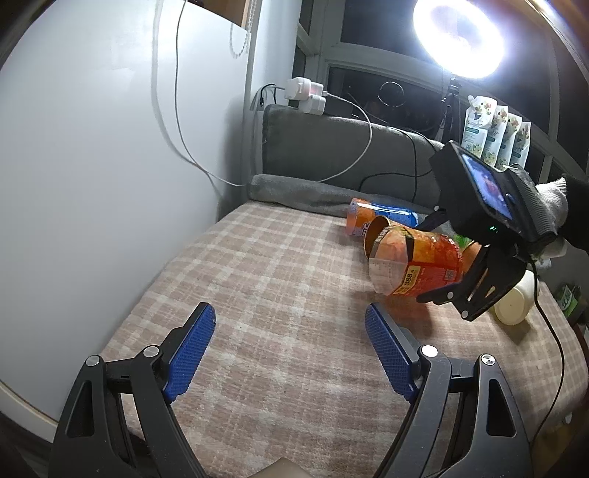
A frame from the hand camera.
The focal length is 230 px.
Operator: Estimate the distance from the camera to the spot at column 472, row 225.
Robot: roughly 0.108 m
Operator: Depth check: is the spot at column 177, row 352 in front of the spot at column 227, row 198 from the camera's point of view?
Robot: yes
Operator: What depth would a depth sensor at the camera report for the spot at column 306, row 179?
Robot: roughly 0.453 m
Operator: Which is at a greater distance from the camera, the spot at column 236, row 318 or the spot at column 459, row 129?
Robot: the spot at column 459, row 129
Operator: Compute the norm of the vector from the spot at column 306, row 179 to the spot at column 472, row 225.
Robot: roughly 0.375 m
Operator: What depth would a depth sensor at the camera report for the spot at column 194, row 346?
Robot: roughly 0.086 m
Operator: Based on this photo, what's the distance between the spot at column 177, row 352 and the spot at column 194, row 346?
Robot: roughly 0.014 m
